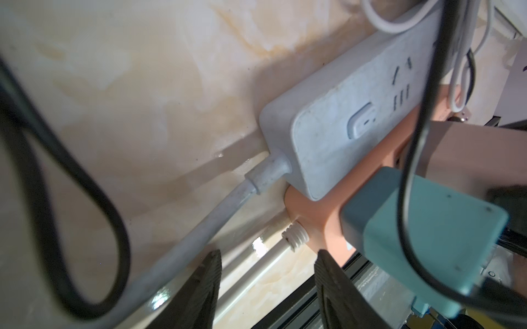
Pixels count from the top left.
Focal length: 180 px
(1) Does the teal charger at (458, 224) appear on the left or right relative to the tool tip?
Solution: right
